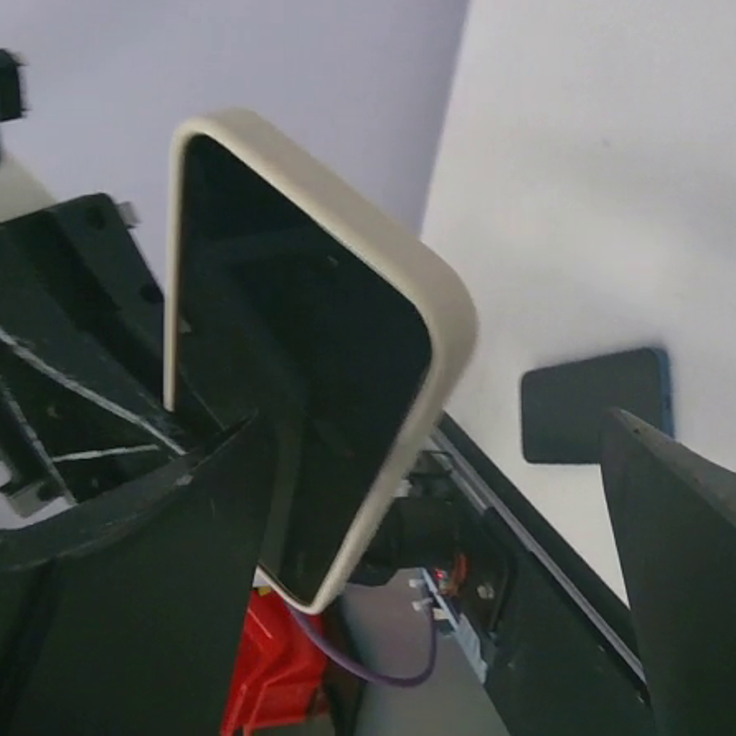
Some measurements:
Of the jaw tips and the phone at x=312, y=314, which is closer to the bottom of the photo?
the jaw tips
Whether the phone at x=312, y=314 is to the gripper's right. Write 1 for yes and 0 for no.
0
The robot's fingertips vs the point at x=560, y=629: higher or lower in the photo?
higher
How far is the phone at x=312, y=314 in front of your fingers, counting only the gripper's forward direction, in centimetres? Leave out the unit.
1
